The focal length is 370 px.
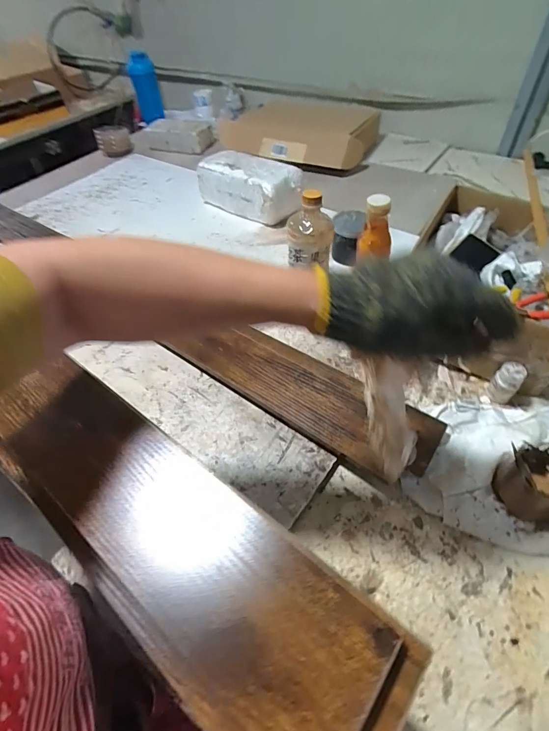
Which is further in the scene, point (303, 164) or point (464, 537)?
point (303, 164)

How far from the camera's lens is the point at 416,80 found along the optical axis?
110.7 centimetres

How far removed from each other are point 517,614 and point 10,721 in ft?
1.420

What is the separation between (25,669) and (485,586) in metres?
0.416

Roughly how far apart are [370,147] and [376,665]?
1.179 metres

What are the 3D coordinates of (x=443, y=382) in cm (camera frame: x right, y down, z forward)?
(26.0, 2.7, 56.6)

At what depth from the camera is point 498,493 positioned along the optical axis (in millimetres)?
439

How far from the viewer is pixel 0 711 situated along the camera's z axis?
148mm

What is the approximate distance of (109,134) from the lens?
1.263 meters

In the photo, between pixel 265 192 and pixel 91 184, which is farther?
pixel 91 184

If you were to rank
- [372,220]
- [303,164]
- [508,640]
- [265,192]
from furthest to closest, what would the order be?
1. [303,164]
2. [265,192]
3. [372,220]
4. [508,640]

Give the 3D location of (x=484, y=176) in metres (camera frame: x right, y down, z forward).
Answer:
(0.587, -0.528, 1.029)

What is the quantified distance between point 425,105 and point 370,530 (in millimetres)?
1269

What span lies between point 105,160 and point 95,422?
4.302 feet

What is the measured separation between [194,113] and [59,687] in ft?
5.583

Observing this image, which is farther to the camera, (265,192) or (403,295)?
(265,192)

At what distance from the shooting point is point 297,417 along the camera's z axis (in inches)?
19.65

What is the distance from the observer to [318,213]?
1.792 ft

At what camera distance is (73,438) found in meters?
0.302

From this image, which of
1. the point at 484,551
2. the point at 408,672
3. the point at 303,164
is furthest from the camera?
the point at 303,164

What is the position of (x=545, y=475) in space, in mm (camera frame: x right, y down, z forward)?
(330, 134, 449)

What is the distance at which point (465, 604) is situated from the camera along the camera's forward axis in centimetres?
38.1

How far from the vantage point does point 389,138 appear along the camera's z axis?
1190 millimetres
